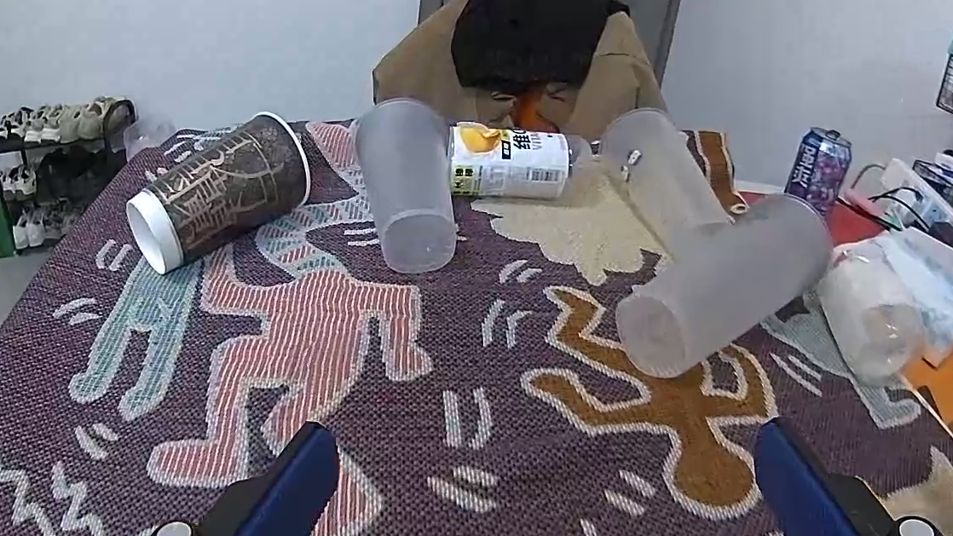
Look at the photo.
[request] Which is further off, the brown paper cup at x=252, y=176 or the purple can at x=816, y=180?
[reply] The purple can.
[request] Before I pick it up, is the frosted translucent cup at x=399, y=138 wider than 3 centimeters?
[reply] Yes.
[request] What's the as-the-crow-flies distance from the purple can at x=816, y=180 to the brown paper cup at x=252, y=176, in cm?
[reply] About 56.2 centimeters.
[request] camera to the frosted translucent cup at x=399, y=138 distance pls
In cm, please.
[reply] About 40.2 centimeters.
